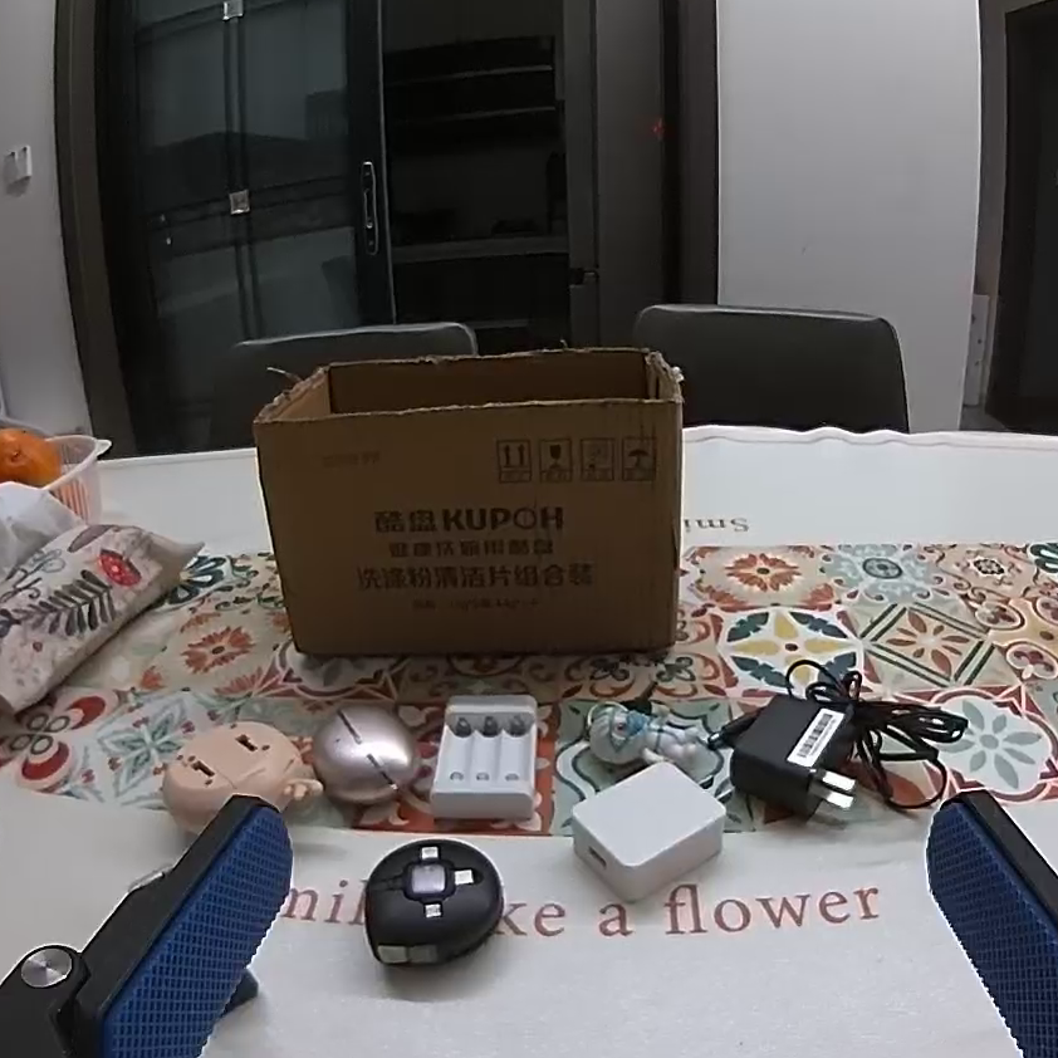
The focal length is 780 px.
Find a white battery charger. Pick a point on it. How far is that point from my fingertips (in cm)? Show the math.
Where the fingertips would meet: at (612, 791), depth ≈ 12.9 cm
White battery charger: at (485, 757), depth ≈ 36.1 cm
Forward = object depth - fingertip depth = 36.1 - 12.9 = 23.2 cm
Right of the fingertips ≈ -5.9 cm
Down from the fingertips ≈ 4.9 cm
Distance = sqrt(forward^2 + right^2 + down^2) = sqrt(23.2^2 + (-5.9)^2 + 4.9^2) = 24.4 cm
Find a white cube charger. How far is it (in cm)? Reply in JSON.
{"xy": [648, 828], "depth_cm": 30.0}
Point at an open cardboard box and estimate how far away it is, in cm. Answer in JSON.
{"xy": [476, 517], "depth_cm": 39.7}
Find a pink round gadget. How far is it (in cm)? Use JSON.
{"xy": [234, 775], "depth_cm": 30.4}
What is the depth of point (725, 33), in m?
1.265
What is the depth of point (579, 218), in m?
1.670
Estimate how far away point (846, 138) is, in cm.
136.7
